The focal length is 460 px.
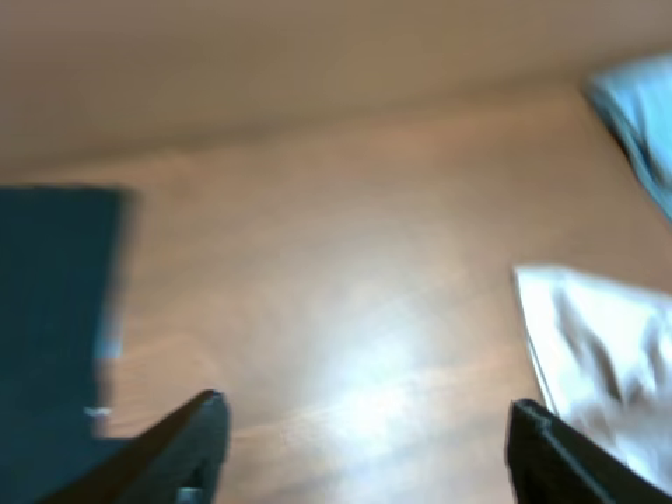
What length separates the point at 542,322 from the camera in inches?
22.10

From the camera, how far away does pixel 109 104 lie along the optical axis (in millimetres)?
531

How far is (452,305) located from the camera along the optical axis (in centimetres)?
56.5

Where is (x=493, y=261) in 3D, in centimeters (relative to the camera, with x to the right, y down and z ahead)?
(21.0, 1.2, 59.1)

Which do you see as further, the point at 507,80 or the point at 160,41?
the point at 507,80

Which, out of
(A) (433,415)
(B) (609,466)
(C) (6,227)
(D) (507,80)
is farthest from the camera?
(D) (507,80)

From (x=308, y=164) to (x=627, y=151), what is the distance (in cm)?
49.3

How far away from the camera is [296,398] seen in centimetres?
51.5

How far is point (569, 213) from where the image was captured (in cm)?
62.5

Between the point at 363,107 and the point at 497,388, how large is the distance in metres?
0.423

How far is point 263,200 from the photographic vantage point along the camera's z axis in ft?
1.995

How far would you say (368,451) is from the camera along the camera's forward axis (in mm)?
497

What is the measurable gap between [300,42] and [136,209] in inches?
11.42

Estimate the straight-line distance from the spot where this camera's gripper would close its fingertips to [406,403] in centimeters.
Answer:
45.1

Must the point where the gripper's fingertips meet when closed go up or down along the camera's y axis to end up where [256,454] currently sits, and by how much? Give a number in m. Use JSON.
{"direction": "down", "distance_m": 0.182}

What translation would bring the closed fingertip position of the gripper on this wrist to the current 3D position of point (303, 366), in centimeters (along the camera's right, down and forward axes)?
(-4.3, 9.8, 43.4)

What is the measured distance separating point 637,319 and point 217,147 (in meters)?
0.610

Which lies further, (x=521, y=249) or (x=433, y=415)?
(x=521, y=249)

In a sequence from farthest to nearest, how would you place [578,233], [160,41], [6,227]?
1. [578,233]
2. [6,227]
3. [160,41]

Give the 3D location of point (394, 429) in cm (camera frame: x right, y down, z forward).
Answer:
(6.6, 19.9, 50.6)

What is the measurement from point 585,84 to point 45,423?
87.3 centimetres

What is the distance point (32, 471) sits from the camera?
1.516ft

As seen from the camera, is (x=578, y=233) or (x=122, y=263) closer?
(x=122, y=263)

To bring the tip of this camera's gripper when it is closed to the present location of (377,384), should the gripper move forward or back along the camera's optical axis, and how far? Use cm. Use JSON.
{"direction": "forward", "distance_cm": 43.0}

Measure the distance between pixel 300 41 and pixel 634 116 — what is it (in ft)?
1.642

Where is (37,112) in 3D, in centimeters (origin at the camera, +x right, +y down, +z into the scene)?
(-32.3, -15.1, 51.7)

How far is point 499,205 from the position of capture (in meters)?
0.625
